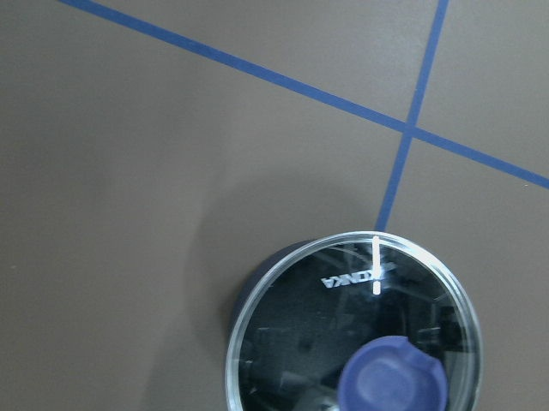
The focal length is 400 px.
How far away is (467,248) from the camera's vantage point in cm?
37.7

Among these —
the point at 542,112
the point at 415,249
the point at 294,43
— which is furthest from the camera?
the point at 542,112

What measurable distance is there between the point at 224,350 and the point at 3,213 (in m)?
0.21

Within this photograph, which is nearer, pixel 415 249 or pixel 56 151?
pixel 415 249

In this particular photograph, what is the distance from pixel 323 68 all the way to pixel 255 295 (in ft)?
0.72

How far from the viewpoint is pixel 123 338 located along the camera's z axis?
1.056ft

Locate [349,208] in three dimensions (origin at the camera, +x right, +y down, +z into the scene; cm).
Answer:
(6.8, 0.1, 35.9)

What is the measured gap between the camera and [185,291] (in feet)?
1.09

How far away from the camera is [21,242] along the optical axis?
0.31 m

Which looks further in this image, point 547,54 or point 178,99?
point 547,54

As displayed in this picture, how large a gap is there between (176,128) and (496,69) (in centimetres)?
31.4

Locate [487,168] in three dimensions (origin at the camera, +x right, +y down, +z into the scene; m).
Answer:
(0.206, -0.038, 0.385)

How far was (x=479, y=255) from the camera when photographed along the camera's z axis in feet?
1.24

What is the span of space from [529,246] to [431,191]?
11.6 centimetres

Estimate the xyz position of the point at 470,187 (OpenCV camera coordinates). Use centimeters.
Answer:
(18.7, -1.8, 38.0)

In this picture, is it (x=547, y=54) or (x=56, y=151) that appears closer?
(x=56, y=151)

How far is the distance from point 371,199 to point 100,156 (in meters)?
0.24

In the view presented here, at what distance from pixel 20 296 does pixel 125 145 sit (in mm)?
144

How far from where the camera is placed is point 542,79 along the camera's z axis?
39.9 cm

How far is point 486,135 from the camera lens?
38.6 centimetres

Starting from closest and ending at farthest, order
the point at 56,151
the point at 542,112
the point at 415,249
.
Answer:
the point at 415,249
the point at 56,151
the point at 542,112

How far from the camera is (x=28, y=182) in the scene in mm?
315

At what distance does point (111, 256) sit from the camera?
0.32 m
